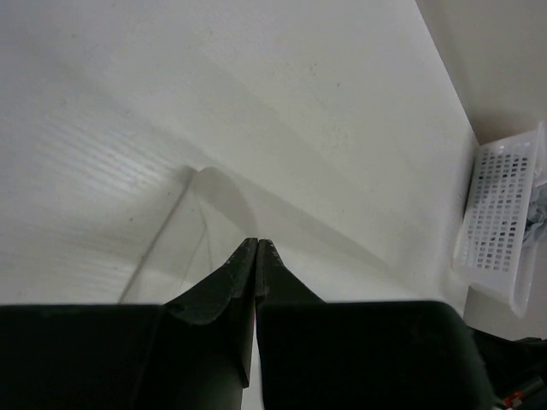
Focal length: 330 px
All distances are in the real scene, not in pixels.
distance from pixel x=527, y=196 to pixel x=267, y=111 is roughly 55.7 centimeters
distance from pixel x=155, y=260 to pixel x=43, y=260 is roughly 6.2 centimeters
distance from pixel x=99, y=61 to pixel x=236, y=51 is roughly 9.9 centimeters
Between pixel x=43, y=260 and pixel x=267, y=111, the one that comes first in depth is pixel x=43, y=260.
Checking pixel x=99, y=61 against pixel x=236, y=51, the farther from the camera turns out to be pixel x=236, y=51.
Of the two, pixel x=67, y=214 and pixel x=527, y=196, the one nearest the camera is pixel x=67, y=214.
